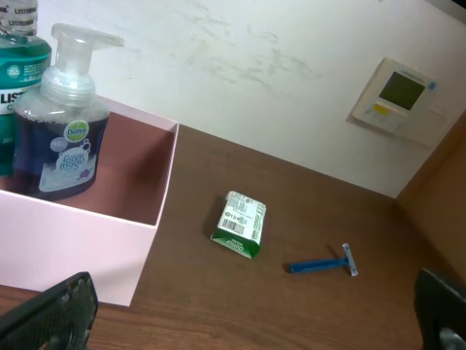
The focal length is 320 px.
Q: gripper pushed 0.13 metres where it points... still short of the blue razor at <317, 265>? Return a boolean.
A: True
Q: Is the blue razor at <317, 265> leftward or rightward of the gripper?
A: right
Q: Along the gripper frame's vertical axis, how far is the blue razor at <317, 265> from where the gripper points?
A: Down by 0.202 metres
